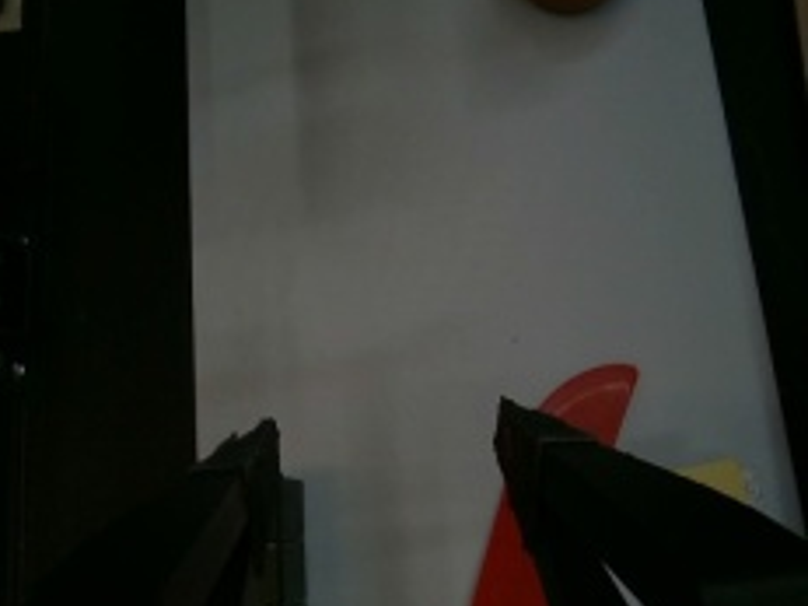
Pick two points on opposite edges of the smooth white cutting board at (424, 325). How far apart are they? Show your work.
True span ≈ 28.2 cm
Edge pixels: (202, 368), (749, 264)
Span in pixels = √((749 − 202)² + (368 − 264)²) = 557 px
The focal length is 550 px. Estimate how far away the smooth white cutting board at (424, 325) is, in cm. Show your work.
Depth = focal length × true span / span in pixels = 550 × 28.2 / 557 = 27.8 cm
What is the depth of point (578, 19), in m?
0.303
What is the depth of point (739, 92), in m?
0.281
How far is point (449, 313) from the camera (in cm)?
28.4
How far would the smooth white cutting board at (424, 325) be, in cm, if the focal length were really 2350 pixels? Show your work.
Depth = focal length × true span / span in pixels = 2350 × 28.2 / 557 = 119.0 cm
